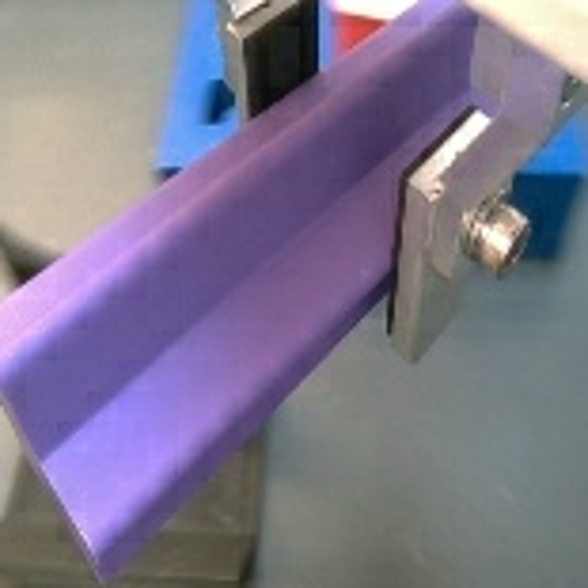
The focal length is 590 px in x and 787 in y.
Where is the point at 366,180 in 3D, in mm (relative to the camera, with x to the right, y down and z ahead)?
(17, -20, 140)

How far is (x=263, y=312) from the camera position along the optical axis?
0.396 feet

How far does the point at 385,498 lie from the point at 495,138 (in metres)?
0.193

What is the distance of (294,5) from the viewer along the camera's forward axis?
0.136 meters

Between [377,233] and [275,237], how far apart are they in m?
0.023

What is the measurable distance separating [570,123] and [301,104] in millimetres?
246

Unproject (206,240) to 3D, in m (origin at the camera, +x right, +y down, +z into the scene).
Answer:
(-0.017, -0.007, 0.116)

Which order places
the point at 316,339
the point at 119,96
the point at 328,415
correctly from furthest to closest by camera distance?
the point at 119,96
the point at 328,415
the point at 316,339

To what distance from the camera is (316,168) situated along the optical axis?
130 mm

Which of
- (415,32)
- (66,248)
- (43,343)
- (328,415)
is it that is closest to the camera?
(43,343)

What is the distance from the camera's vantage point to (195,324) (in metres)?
0.119

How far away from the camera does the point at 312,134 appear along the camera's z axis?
0.418ft

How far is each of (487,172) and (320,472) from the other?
197 mm

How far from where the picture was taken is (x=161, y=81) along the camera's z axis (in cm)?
44.2

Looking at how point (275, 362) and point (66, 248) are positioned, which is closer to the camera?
point (275, 362)

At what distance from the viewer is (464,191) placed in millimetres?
106

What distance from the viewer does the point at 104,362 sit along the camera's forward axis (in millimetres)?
108

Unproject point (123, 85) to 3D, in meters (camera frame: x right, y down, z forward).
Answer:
(-0.123, -0.112, 0.442)

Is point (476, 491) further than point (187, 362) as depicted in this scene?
Yes

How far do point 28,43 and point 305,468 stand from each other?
348 millimetres

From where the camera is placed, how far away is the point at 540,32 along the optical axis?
65 mm

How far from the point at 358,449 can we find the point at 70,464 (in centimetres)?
20.2

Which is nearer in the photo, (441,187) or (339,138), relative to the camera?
(441,187)
